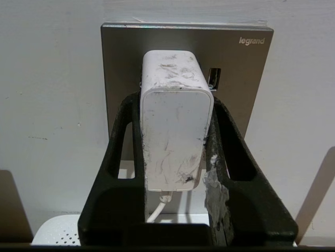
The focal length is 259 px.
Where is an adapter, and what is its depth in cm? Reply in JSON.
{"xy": [177, 125], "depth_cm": 11.1}
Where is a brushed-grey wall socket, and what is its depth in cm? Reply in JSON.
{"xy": [125, 58], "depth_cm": 14.2}
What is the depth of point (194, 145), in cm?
11.4
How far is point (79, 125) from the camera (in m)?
0.18
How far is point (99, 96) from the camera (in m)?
0.17
